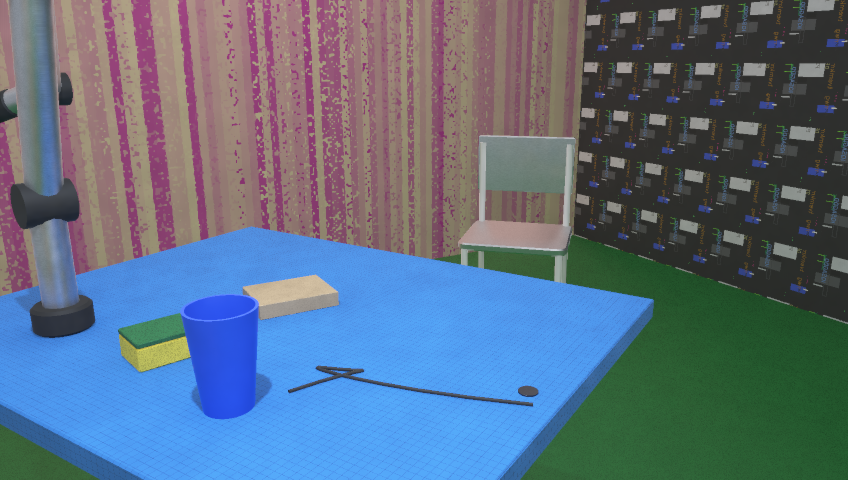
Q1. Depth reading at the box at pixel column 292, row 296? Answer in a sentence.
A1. I'd say 933 millimetres.

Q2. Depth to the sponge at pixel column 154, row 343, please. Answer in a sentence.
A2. The sponge at pixel column 154, row 343 sits about 757 millimetres away.

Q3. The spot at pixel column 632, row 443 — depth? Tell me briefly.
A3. Close to 2106 millimetres.

